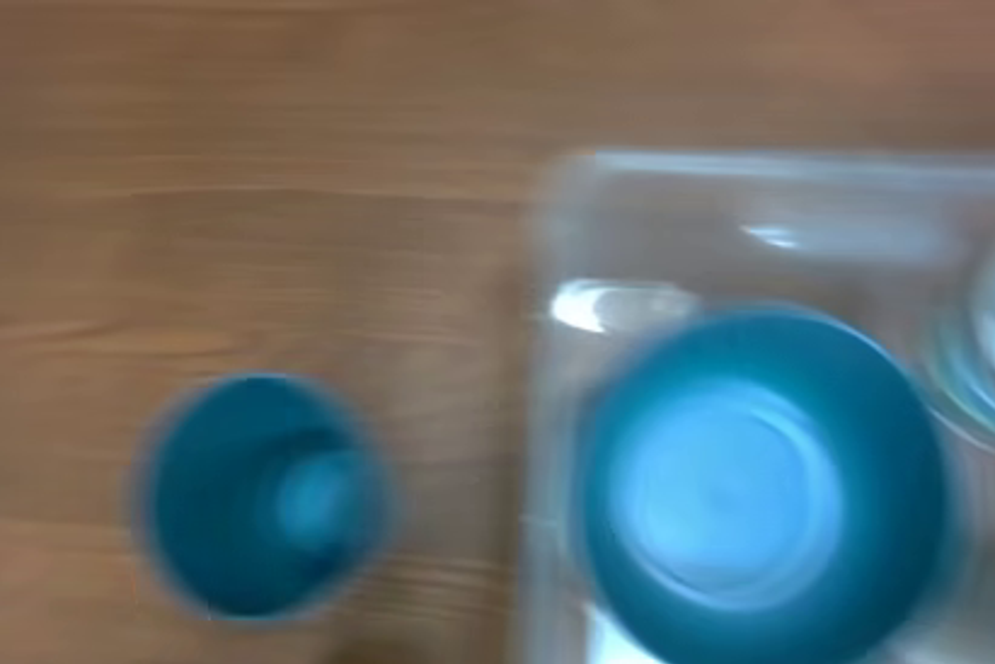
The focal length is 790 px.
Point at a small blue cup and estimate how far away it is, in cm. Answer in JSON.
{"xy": [766, 517], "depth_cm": 39.9}
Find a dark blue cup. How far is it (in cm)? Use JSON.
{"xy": [265, 505], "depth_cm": 43.8}
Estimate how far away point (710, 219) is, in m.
0.453
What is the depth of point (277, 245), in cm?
47.0
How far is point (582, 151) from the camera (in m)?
0.463
